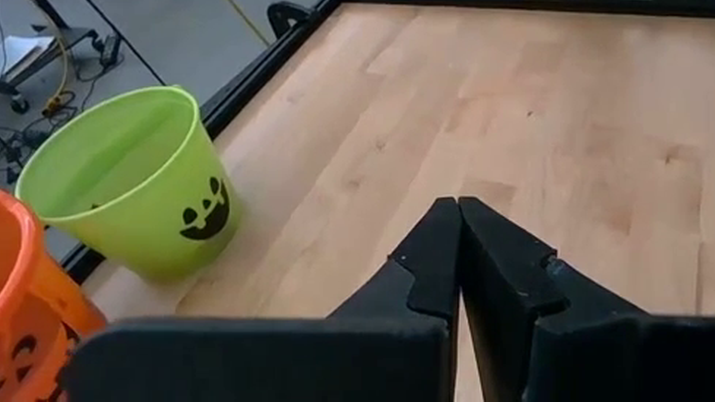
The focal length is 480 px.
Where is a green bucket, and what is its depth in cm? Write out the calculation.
Pixel: (111, 180)
Edge pixels: (88, 112), (171, 278)
Apparent size = sqrt((171 - 88)^2 + (278 - 112)^2) = 186 px
True size: about 16.5 cm
Distance from the camera = focal length * true size / apparent size = 480 * 16.5 / 186 = 42.6 cm
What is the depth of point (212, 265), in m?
0.418
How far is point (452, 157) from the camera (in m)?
0.453
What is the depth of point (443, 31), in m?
0.612
